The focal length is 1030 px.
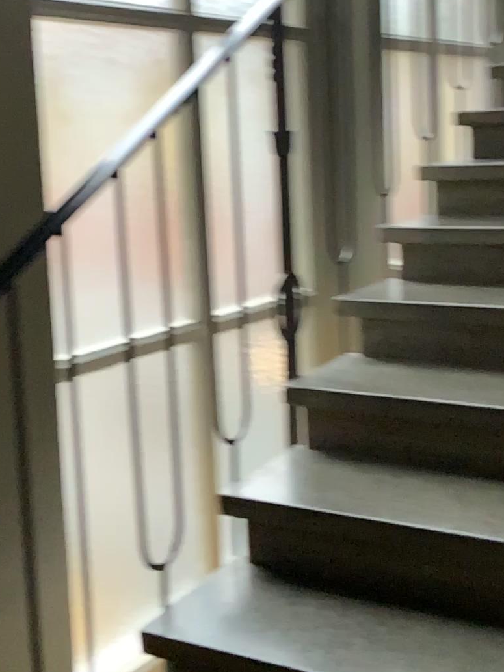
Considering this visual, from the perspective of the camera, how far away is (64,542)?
196cm

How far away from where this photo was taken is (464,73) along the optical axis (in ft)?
12.6

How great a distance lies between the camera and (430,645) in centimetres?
188

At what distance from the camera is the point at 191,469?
84.3 inches

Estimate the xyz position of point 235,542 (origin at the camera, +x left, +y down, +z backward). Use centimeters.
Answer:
(4, 44, -226)

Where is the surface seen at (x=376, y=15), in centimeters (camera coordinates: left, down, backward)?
(-38, -98, -308)

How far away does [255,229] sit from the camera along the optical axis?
3224mm

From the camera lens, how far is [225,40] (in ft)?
8.54

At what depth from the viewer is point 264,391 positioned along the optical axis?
254 cm

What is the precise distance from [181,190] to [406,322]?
30.1 inches

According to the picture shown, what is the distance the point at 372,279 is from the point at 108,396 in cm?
131

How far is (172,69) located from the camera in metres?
2.83

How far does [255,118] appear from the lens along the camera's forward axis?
321 centimetres

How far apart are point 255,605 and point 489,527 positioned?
467 millimetres

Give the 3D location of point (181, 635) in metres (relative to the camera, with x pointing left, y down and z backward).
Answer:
(0.13, 0.54, -1.94)
